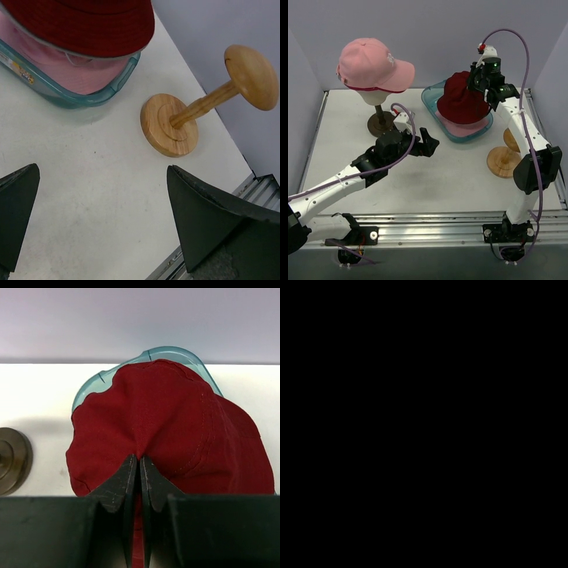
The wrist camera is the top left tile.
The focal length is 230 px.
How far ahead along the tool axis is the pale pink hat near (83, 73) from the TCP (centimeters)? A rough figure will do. About 26 centimeters
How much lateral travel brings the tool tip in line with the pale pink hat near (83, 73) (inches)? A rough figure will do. 2 inches to the left
